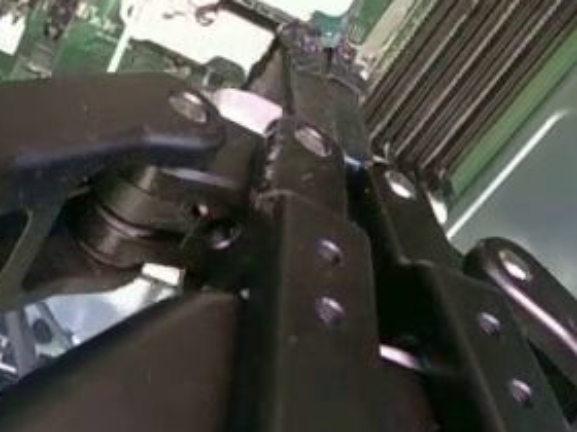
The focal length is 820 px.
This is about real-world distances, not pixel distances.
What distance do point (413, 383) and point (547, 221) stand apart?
14.9 cm

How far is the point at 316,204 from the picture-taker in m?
0.102

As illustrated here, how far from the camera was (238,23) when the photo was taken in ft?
0.730

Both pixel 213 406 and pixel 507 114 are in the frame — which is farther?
pixel 507 114

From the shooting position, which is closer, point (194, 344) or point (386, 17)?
point (194, 344)

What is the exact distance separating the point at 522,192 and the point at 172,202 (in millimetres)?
160

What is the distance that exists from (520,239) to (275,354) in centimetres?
17.7

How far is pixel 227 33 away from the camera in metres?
0.223

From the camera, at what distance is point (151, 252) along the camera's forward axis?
111 mm

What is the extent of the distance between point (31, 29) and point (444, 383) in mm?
168

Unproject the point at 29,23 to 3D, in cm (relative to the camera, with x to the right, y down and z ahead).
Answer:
(-7.1, -5.2, 21.6)

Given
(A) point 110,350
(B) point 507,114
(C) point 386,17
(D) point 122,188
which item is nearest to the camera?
(A) point 110,350

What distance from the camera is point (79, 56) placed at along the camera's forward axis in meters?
0.234

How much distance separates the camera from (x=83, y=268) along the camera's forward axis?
0.350 ft

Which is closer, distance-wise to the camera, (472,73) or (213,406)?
(213,406)

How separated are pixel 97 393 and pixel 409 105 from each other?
18.8 cm

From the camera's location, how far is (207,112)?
0.117m

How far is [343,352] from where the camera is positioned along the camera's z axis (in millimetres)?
79

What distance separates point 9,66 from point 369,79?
107 mm

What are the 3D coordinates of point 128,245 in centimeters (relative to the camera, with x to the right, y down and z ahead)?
(-2.1, 0.4, 11.0)

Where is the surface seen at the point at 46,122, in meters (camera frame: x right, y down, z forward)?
(-0.028, -0.011, 0.093)

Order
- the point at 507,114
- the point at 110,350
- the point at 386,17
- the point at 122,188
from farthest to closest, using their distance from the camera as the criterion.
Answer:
the point at 507,114, the point at 386,17, the point at 122,188, the point at 110,350

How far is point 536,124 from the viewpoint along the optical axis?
24.7 centimetres
